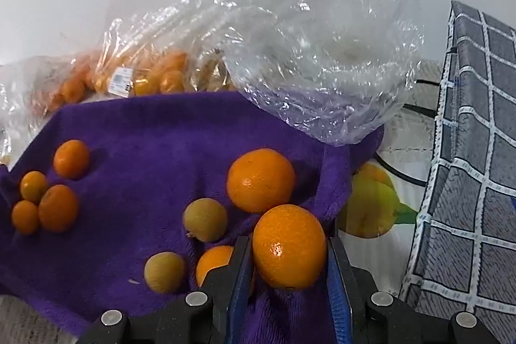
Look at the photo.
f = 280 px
Could you tell me the width of the orange near (289,242)? No need to be exact.
3 cm.
between the purple towel near (162,153) and the orange near (289,242) which is further from camera
The purple towel.
Camera-to-small yellow-green fruit near (164,270) range? No need to be exact.
14 cm.
Any idea how far the small yellow-green fruit near (164,270) is from the purple towel near (162,153)? No need to be exact.
12 cm.
